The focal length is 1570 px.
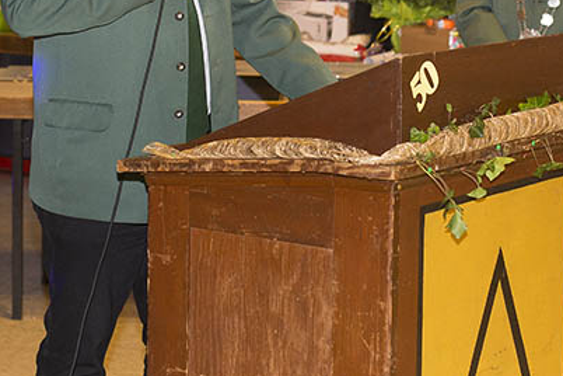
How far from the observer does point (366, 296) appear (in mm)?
2356

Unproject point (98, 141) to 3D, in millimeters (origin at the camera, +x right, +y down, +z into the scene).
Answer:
(-358, -93, 3125)

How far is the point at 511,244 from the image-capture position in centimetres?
262

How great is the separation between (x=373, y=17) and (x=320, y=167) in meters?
3.66

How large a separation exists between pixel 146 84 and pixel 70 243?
0.36 metres

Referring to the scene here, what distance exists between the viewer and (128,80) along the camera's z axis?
311 centimetres

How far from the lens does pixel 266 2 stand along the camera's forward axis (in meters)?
3.35

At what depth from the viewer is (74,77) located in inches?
123

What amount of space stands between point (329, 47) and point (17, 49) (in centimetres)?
156

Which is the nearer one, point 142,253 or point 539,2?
point 142,253

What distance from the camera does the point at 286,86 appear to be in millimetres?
3331

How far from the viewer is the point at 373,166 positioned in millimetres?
2283

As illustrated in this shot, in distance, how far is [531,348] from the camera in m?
2.71

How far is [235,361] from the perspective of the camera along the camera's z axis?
259 cm

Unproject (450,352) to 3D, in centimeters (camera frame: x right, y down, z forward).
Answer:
(27, 26, 249)

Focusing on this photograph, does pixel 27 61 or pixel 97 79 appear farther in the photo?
pixel 27 61

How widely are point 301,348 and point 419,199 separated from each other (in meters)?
0.31

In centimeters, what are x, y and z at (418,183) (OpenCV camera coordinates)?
(20, -1, 235)

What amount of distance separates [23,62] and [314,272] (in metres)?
5.82

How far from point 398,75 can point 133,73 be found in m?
0.96

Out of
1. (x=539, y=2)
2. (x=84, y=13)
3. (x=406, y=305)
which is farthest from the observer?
(x=539, y=2)

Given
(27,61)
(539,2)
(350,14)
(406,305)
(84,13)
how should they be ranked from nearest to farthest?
(406,305) < (84,13) < (539,2) < (350,14) < (27,61)
